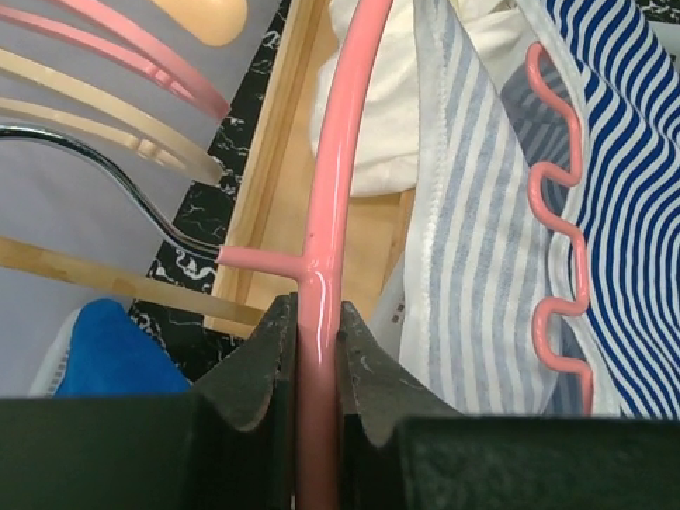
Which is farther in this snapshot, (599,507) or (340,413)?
(340,413)

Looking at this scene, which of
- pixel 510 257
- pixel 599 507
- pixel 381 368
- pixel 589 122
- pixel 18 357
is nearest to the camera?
pixel 599 507

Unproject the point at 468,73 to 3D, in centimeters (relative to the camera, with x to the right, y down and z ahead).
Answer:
(4.6, -6.4, 19.3)

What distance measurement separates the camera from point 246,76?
2.625 ft

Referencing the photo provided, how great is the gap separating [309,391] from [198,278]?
659 mm

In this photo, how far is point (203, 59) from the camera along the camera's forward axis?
74.1cm

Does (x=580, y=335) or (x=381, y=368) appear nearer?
(x=381, y=368)

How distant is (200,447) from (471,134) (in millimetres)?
170

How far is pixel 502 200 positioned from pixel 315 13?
0.627 m

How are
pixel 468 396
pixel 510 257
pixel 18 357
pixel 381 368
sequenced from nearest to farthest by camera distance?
pixel 381 368 < pixel 468 396 < pixel 510 257 < pixel 18 357

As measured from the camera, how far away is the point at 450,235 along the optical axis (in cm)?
17.8

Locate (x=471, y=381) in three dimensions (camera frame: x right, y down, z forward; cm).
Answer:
(4.0, 3.8, 16.8)

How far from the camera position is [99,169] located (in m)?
0.680

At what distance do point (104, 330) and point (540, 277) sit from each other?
54.9 cm

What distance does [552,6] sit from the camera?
201 millimetres

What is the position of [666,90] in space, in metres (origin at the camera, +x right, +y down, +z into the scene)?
(0.150, -0.076, 0.251)

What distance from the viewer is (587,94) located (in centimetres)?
21.7

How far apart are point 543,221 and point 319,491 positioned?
5.35 inches

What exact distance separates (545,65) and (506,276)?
86 mm

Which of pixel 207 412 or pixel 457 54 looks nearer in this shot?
pixel 207 412

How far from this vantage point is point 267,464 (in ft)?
0.208

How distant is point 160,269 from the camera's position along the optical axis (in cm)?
78.3

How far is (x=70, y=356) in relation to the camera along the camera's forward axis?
25.80 inches
